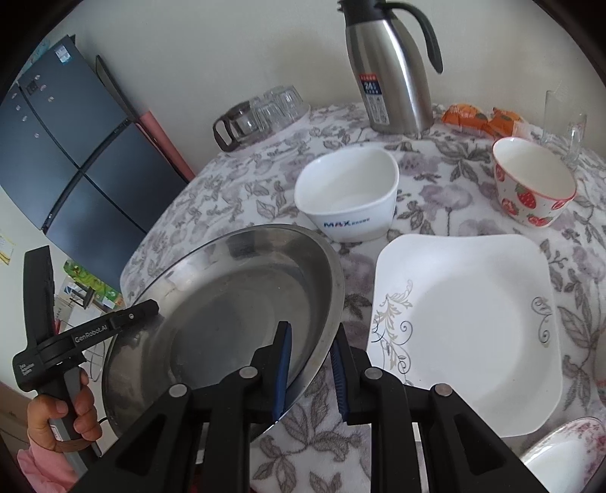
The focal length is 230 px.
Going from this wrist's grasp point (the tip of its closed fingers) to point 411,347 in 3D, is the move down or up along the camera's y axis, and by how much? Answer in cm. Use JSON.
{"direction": "down", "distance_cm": 2.9}

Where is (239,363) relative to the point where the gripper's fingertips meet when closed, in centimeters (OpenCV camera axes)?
(-5.2, 3.5, 2.8)

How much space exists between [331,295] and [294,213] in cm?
21.5

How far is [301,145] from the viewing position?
1.422ft

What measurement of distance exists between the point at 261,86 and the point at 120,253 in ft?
3.882

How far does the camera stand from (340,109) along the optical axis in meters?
0.489

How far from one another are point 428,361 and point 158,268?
0.474 meters

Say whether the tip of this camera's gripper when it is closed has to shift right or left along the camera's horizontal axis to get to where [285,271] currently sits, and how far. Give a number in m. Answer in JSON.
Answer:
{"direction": "left", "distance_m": 0.020}

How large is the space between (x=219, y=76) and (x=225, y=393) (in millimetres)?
953

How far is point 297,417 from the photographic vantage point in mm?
173

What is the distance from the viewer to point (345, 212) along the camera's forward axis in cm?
19.6

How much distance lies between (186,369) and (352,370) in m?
0.159

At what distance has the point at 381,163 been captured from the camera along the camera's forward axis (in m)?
0.231

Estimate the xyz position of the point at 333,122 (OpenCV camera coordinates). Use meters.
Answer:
(0.059, -0.326, 0.449)

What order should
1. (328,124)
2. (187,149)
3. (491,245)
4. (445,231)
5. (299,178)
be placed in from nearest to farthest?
(491,245), (445,231), (299,178), (328,124), (187,149)

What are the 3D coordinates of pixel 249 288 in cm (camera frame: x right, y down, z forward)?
(-5.1, 1.9, 20.1)

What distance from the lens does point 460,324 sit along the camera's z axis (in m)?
0.158

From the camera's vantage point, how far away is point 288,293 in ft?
0.585

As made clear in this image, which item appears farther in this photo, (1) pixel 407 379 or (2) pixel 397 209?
(2) pixel 397 209

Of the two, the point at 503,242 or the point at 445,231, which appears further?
the point at 445,231

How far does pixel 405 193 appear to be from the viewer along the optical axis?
26.2 cm

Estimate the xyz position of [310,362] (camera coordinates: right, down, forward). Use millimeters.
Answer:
(1, 45, 104)

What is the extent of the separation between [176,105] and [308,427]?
52.66 inches

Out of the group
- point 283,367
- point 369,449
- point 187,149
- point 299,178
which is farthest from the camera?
point 187,149

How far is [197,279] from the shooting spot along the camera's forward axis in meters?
0.235

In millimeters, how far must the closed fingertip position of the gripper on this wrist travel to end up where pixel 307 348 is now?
20
